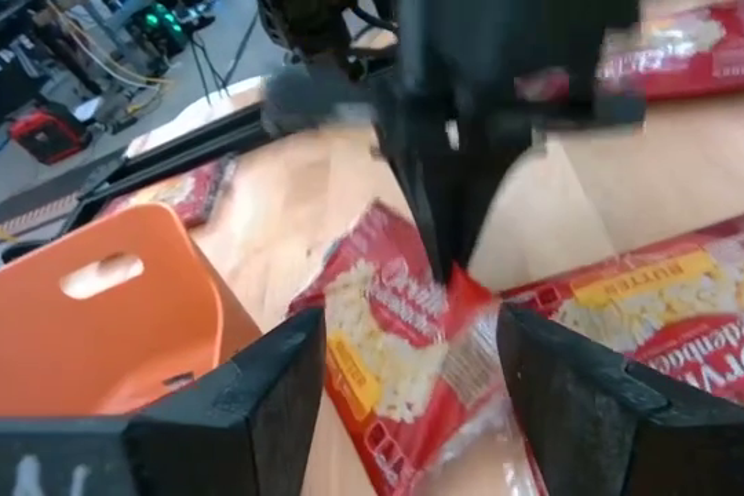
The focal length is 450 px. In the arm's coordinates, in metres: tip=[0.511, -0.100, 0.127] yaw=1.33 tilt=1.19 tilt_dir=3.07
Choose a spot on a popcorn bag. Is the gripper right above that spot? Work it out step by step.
Popcorn bag: pixel (693, 303)
Spot straight below the gripper: (503, 480)
Error right in the image ≈ 0.099 m
Error up in the image ≈ 0.062 m
Image right, in the arm's axes = (cos(yaw), sin(yaw)) = (cos(1.33), sin(1.33)) = (0.238, 0.971)
Image up, in the arm's axes = (-sin(yaw), cos(yaw)) = (-0.971, 0.238)
Move = error right × image right + error up × image up = 0.099 × (0.238, 0.971) + 0.062 × (-0.971, 0.238) = (-0.037, 0.111) m
Target = tip + move = (0.511, -0.100) + (-0.037, 0.111) = (0.474, 0.011) m
Length of the move = √((-0.037)² + 0.111²) = 0.117 m
Lined up (within 0.02 m)? 0.117 ≥ 0.02, so no
